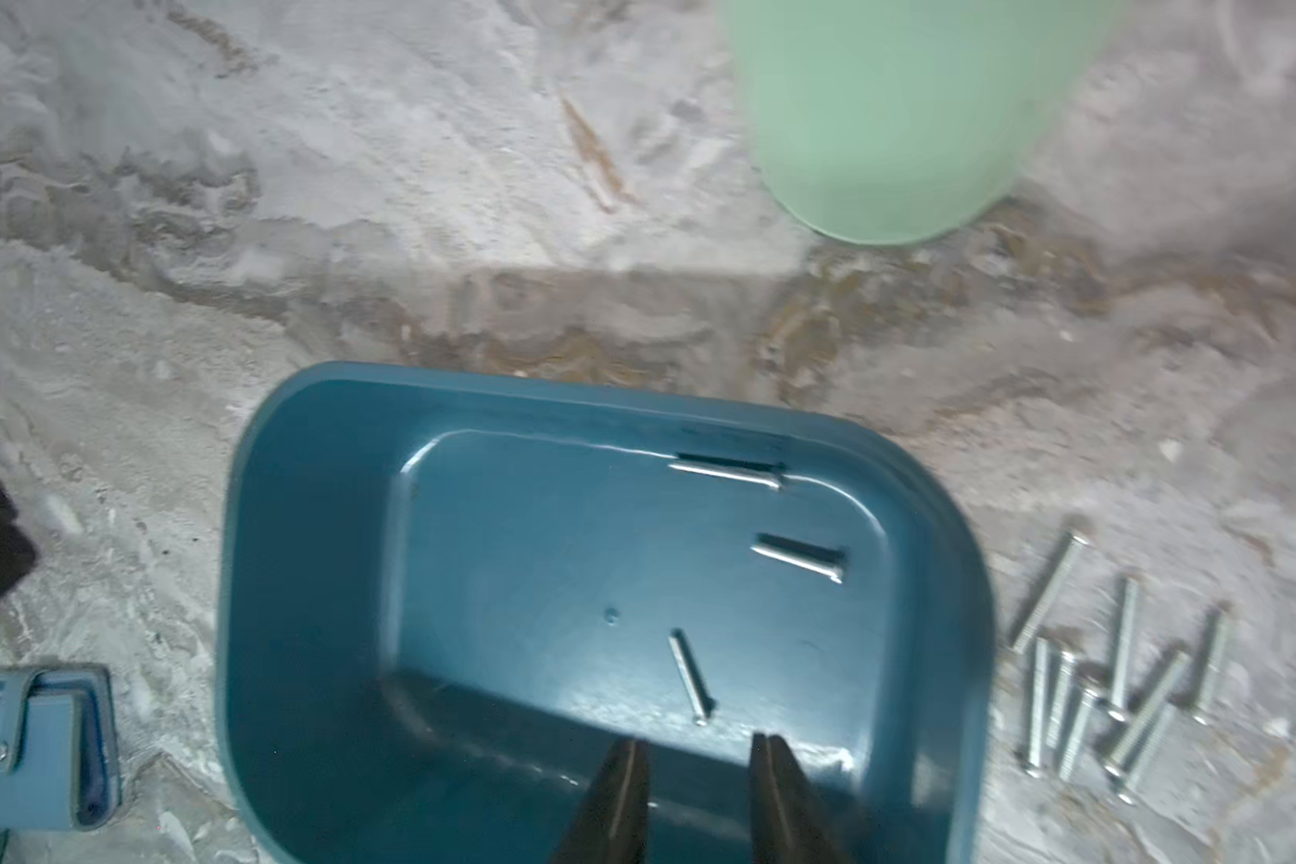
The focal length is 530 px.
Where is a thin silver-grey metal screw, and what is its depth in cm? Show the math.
Position in the image: (1075, 540)
Edge pixels: (1017, 653), (1081, 530)
Span in the image = sqrt((1081 - 1017)^2 + (653 - 530)^2) = 139 px
Real span ≈ 4.4 cm
Depth = focal length * real span / span in the image = 530 * 4.4 / 139 = 16.8 cm
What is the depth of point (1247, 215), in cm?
16.2
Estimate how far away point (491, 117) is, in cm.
22.8
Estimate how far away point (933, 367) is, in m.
0.186
